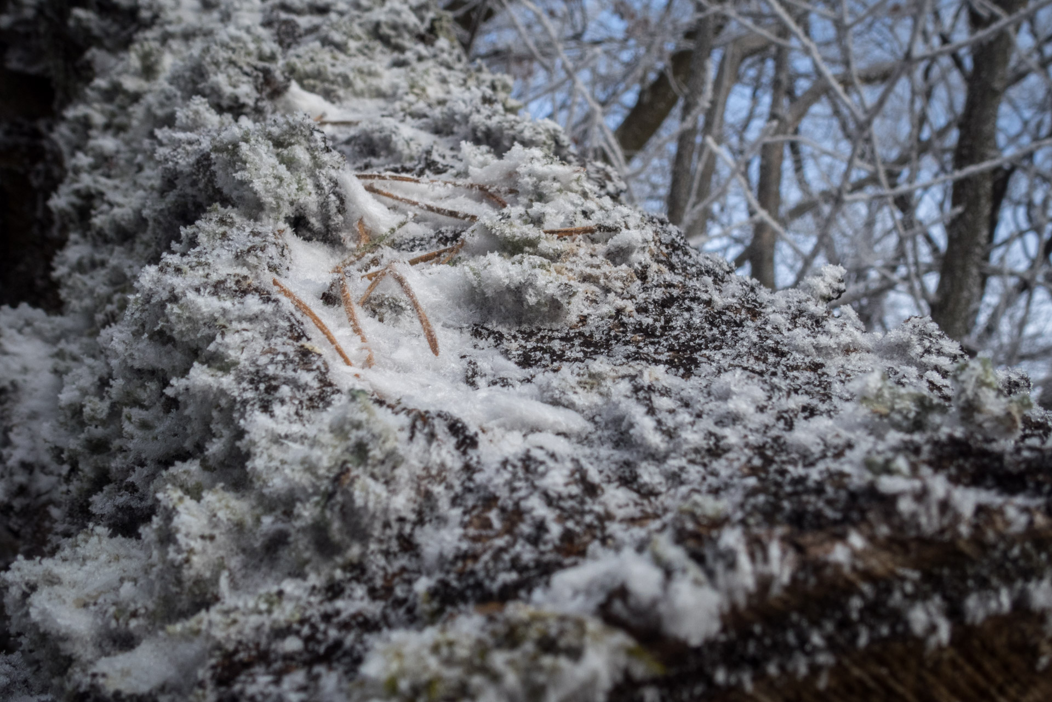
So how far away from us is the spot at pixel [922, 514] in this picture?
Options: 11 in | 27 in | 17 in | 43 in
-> 27 in
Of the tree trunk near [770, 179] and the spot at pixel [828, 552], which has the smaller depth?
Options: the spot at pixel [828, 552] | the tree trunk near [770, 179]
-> the spot at pixel [828, 552]
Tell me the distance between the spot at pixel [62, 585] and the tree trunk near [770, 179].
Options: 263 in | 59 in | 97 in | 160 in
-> 160 in
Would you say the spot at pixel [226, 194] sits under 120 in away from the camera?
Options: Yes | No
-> Yes
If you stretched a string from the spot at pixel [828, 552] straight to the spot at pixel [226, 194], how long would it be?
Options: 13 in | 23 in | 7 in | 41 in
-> 41 in
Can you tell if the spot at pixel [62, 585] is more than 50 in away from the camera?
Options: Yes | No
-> No
